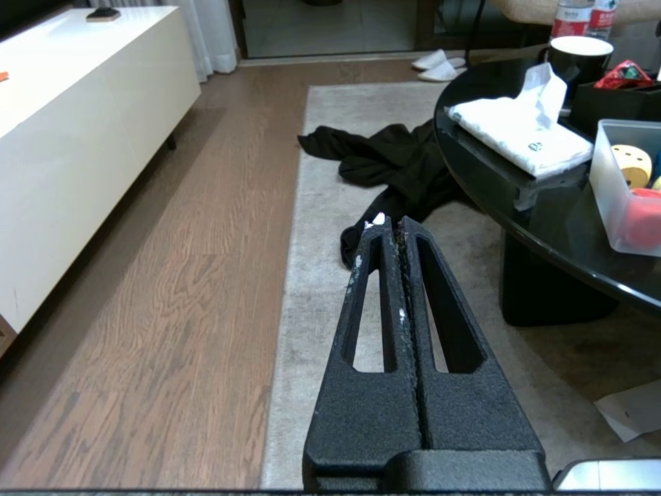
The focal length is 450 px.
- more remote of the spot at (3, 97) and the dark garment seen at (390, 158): dark garment seen at (390, 158)
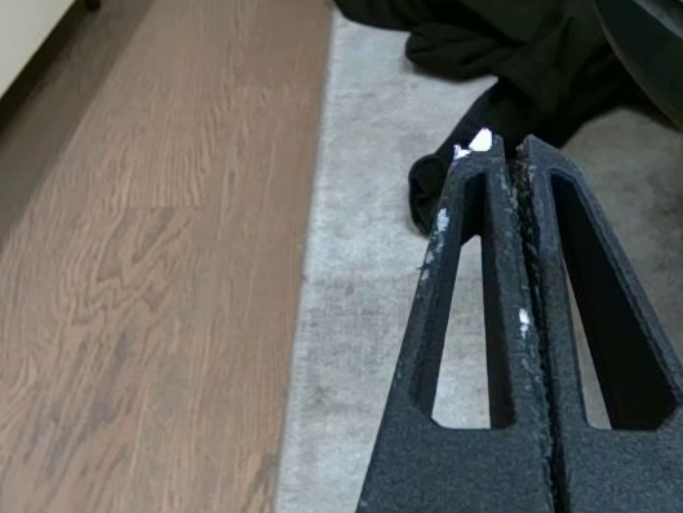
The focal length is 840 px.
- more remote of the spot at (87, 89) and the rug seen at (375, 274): spot at (87, 89)
